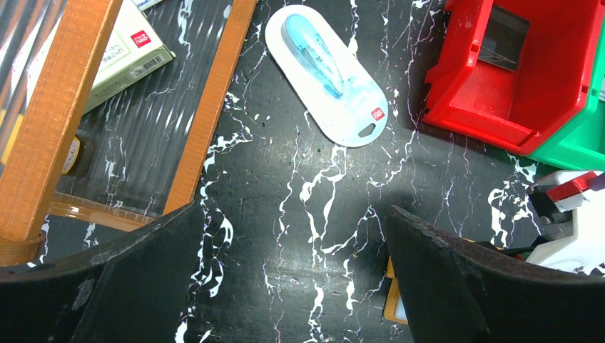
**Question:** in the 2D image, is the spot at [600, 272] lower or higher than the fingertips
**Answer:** In the 2D image, the spot at [600, 272] appears lower than the fingertips.

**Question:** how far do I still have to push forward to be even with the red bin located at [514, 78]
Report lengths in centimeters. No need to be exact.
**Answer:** Around 23 cm forward.

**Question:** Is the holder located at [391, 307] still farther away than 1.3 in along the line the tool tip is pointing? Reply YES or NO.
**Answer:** NO.

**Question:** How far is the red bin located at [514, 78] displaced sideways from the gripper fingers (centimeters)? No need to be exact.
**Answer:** My estimate is 25 cm right.

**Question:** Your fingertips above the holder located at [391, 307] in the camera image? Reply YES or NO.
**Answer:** YES.

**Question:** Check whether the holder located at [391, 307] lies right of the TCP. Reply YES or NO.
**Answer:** YES.

